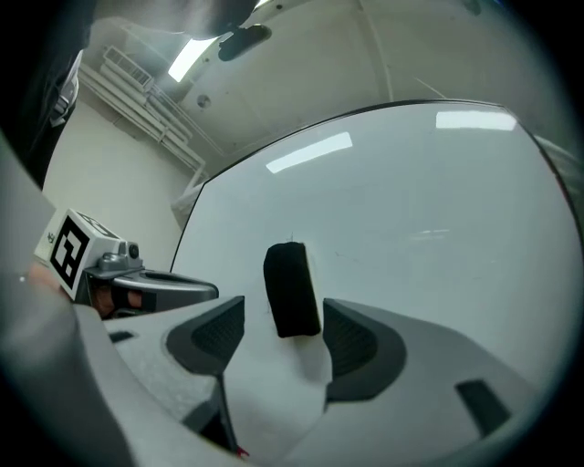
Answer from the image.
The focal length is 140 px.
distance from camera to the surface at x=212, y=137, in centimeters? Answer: 194.1 centimeters
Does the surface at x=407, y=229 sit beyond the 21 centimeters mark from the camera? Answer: no
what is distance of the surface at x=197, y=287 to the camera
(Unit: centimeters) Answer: 11.2 centimeters
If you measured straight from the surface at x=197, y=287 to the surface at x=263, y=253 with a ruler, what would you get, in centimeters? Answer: 15.1 centimeters
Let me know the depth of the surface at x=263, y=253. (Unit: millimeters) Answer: 258 millimeters
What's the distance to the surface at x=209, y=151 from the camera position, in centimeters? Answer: 211.4 centimeters
